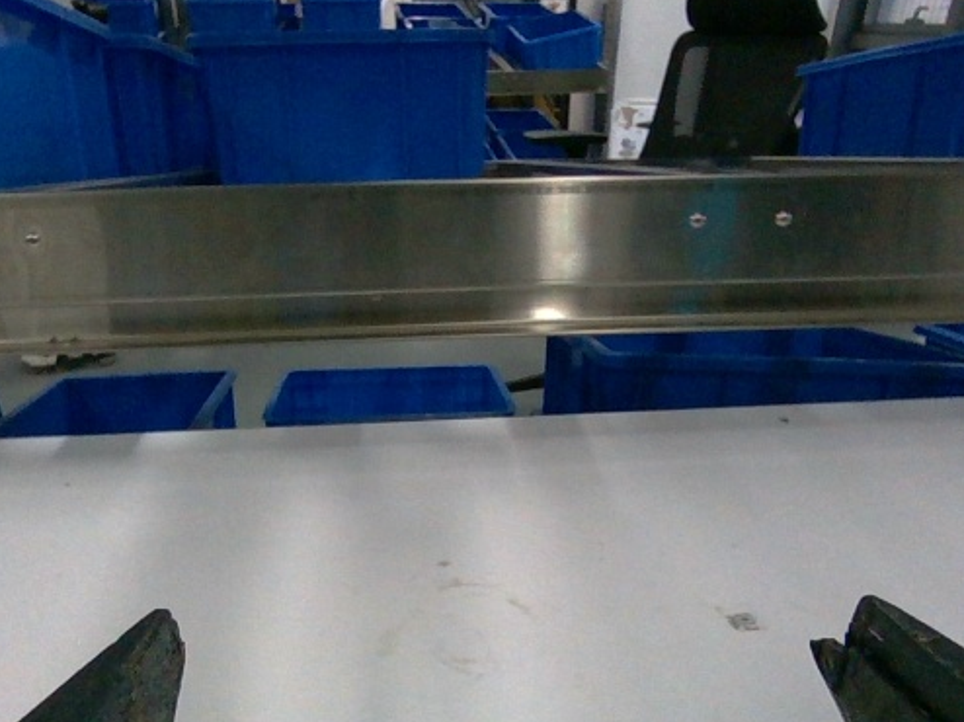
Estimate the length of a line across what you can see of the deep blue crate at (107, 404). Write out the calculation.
Physical size ≈ 35.8 cm
Edge pixels: (19, 409), (233, 398)
Apparent size = √((233 - 19)² + (409 - 398)²) = 214 px
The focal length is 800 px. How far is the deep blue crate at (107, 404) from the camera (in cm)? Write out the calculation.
Distance = focal length × physical size / apparent size = 800 × 35.8 / 214 = 133.8 cm
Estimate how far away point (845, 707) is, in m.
0.095
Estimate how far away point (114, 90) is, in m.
0.843
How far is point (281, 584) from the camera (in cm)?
43.3
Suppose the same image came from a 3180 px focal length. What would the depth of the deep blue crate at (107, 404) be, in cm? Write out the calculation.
Distance = focal length × physical size / apparent size = 3180 × 35.8 / 214 = 532.0 cm
